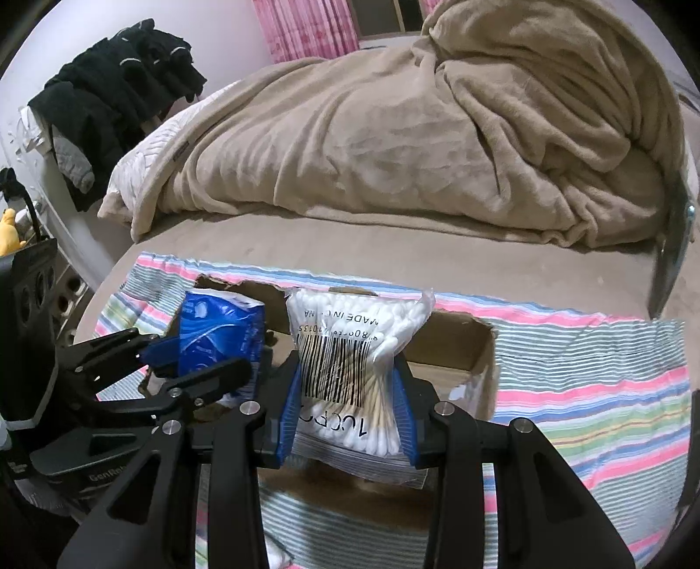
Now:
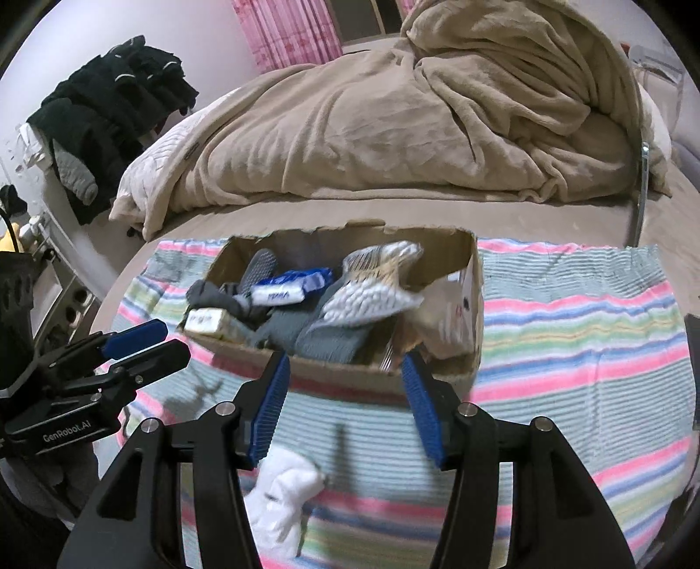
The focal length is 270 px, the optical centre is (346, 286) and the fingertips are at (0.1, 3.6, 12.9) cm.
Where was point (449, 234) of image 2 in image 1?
[460, 323]
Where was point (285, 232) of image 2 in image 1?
[256, 284]
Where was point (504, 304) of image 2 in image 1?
[513, 397]
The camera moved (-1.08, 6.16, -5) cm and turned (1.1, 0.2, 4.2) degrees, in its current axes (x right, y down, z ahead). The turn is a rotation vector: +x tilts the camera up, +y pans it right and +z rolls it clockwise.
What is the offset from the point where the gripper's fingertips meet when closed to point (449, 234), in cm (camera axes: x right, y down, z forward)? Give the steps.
Match in image 1: (460, 323)
Lens distortion: small
Without the rotation = (460, 323) rotated by (-1.1, -0.2, -4.2) degrees = (462, 320)
Shift in y = 320 - 234 = 86 px
Pixels from centre = 320 - 286 = 34 px
Depth = (focal length * move down - pixels from centre * move ahead) / shift = (270 * 6.16 - 34 * (-5)) / 86 = (1663.2 - (-170)) / 86 = 1833.2 / 86 = 21.3 cm
Right of the camera ~ 8.7 cm
Down from the camera ~ -4.4 cm
From the fingertips = (right, down, depth) - fingertips = (8.7, -4.4, 21.3) - (0.1, 3.6, 12.9) = (8.6, -8.0, 8.4) cm
Is that point where the fingertips would close? no
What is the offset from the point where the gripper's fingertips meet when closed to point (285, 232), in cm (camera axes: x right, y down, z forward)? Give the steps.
Match in image 1: (256, 284)
Lens distortion: small
Without the rotation = (256, 284) rotated by (-1.1, -0.2, -4.2) degrees = (255, 296)
Shift in y = 296 - 232 = 64 px
Pixels from centre = 296 - 286 = 10 px
Depth = (focal length * move down - pixels from centre * move ahead) / shift = (270 * 6.16 - 10 * (-5)) / 64 = (1663.2 - (-50)) / 64 = 1713.2 / 64 = 26.8 cm
Right of the camera ~ -6.2 cm
Down from the camera ~ -5.6 cm
From the fingertips = (right, down, depth) - fingertips = (-6.2, -5.6, 26.8) - (0.1, 3.6, 12.9) = (-6.3, -9.2, 13.9) cm
Is that point where the fingertips would close? no
